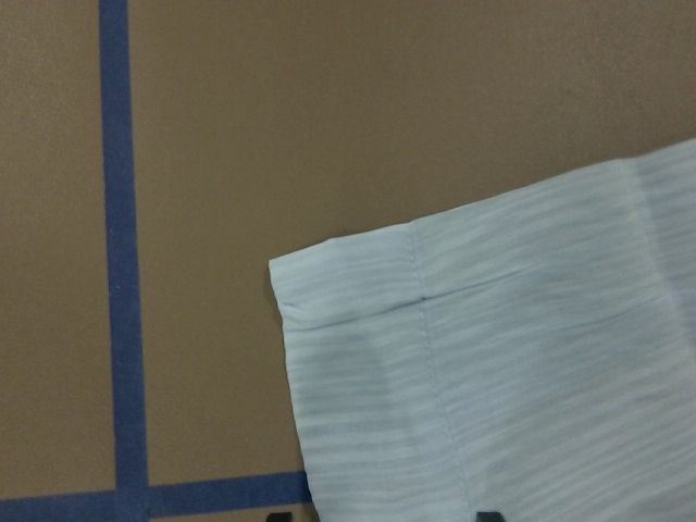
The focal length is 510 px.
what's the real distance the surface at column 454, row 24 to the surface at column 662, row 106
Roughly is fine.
About 8 cm

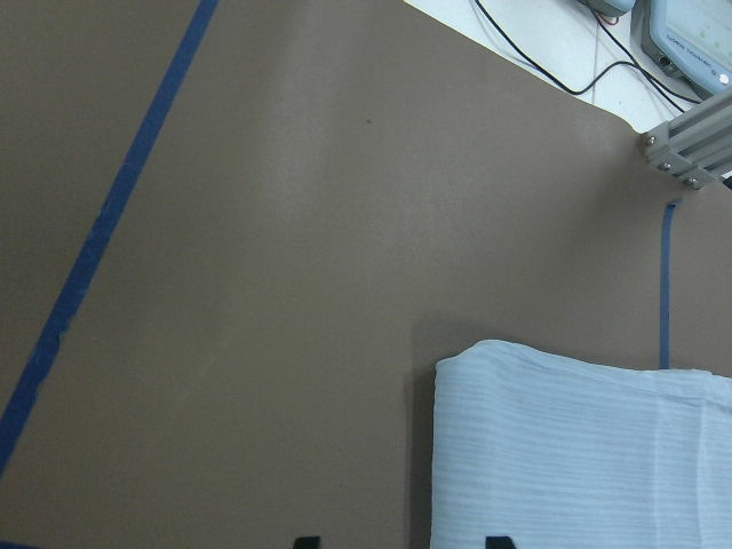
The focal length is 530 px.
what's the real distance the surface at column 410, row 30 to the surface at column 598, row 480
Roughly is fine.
About 35 cm

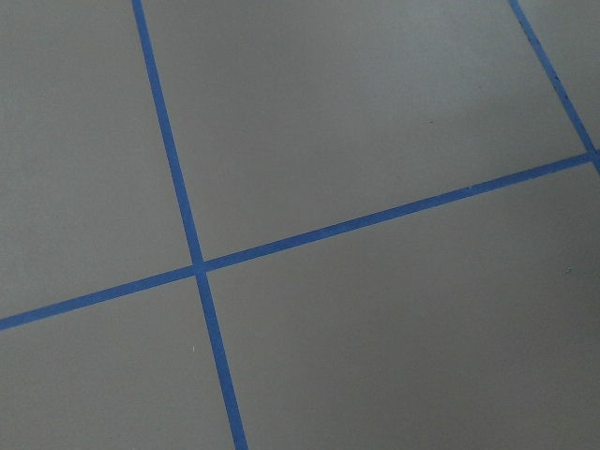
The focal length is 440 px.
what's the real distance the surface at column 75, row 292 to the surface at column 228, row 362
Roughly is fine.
About 15 cm

